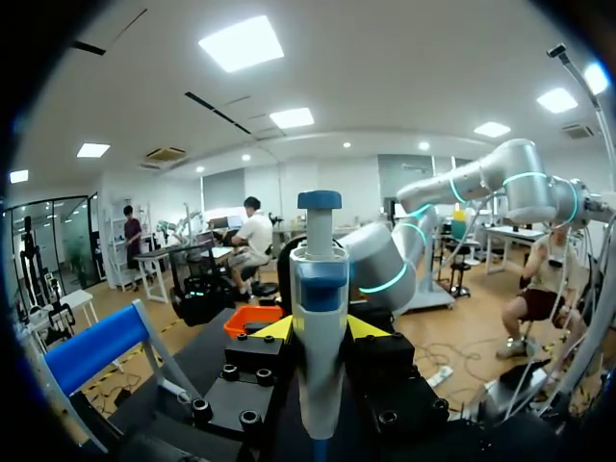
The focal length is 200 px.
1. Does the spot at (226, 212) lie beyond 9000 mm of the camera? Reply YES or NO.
NO
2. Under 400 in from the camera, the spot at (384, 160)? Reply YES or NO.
YES
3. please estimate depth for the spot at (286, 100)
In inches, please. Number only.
87.4
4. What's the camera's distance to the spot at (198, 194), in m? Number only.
5.836
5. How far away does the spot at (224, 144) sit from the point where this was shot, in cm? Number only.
353.1
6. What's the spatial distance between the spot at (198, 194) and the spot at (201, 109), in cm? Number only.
460.8
